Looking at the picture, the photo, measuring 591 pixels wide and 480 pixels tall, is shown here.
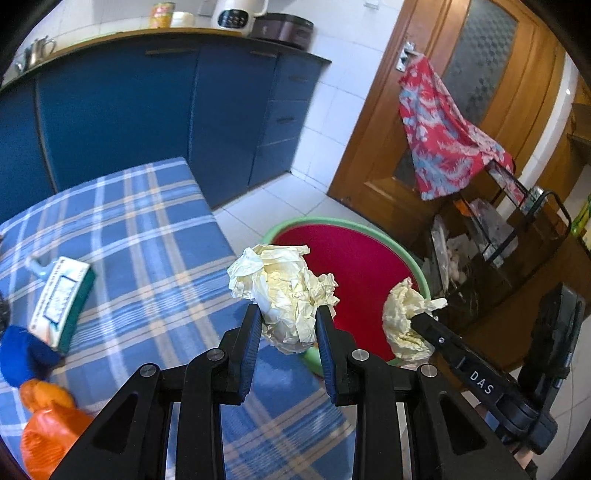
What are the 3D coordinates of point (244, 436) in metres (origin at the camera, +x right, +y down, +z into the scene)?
(-0.033, 0.135, 0.124)

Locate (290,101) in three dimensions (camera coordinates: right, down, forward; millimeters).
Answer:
(3, -744, 951)

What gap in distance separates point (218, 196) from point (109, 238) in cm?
84.6

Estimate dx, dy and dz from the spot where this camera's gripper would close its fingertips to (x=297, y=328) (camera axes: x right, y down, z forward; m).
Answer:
(0.004, 0.004, -0.019)

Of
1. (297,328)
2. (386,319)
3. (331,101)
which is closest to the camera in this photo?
(297,328)

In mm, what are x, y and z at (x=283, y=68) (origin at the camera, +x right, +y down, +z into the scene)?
(-30, -783, 739)

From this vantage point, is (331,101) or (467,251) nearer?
(467,251)

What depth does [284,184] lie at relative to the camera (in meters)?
1.343

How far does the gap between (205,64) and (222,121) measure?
0.253 m

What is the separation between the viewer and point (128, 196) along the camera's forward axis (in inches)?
9.69

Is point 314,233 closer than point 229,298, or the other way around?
point 229,298

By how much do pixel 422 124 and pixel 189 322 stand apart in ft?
3.236

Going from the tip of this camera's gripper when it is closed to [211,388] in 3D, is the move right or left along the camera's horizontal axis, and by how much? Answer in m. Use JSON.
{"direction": "left", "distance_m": 0.024}

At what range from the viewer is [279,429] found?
0.134 metres

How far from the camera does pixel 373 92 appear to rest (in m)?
0.865

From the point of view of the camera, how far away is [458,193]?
0.674m

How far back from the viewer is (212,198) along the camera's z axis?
3.184 feet

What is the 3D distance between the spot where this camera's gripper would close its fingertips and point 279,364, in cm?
7.0

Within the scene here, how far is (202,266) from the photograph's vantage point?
212 mm

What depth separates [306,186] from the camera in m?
1.393

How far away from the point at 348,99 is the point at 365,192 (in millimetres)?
541

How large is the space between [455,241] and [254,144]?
1.030 metres

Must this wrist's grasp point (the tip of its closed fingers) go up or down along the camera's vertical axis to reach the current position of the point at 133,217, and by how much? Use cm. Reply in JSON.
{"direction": "up", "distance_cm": 7.6}

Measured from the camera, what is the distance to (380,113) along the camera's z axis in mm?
909

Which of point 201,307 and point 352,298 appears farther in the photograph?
point 352,298

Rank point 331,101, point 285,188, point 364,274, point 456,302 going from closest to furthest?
point 364,274, point 456,302, point 331,101, point 285,188

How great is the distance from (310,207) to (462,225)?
0.814 meters
